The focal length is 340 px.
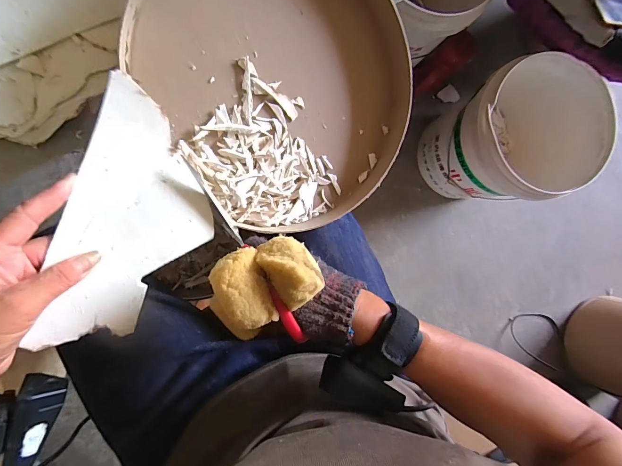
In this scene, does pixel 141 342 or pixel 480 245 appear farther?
pixel 480 245

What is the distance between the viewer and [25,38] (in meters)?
0.311

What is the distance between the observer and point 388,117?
0.429 m

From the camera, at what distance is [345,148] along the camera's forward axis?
427 millimetres

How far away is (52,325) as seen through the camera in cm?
26.1

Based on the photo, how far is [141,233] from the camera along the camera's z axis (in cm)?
28.2

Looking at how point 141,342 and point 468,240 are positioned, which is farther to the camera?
point 468,240

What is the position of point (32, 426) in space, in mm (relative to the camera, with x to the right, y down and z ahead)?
(-202, 140, 250)

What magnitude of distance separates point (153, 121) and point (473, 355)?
33.1 centimetres

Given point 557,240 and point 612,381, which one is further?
point 557,240

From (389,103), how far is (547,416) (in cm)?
35.1

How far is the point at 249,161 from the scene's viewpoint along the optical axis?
0.375m

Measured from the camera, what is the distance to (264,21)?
35.8cm

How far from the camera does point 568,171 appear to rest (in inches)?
32.80

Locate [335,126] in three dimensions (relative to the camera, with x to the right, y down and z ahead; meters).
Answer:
(0.030, -0.132, 0.416)

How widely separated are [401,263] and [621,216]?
64.7cm

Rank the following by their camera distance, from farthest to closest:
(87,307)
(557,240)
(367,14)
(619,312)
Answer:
1. (557,240)
2. (619,312)
3. (367,14)
4. (87,307)

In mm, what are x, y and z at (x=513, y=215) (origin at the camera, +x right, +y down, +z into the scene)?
(625, -55, 1042)

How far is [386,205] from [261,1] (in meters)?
0.685

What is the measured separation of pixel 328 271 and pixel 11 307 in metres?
0.226

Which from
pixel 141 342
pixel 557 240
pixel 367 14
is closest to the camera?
pixel 367 14

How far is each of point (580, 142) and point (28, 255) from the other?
3.307 ft

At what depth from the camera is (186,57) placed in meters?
0.340
